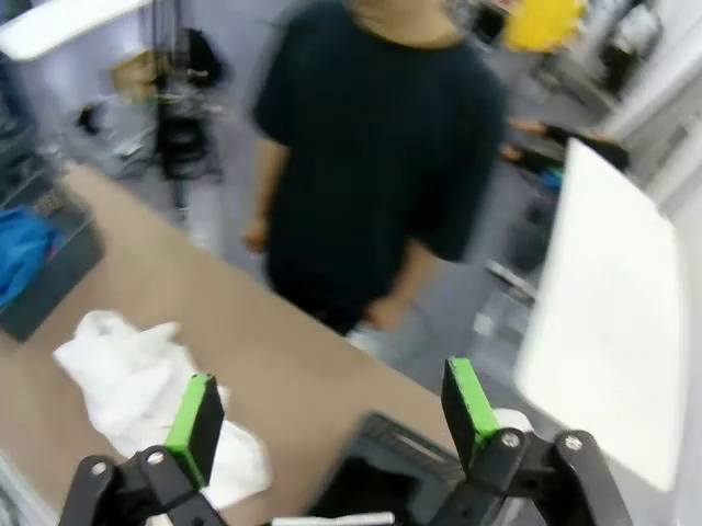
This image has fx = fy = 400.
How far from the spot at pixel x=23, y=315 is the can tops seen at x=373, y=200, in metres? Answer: No can tops visible
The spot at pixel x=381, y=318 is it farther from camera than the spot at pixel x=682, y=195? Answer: No
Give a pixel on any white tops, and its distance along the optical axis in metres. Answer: x=144, y=384, 0.55 m
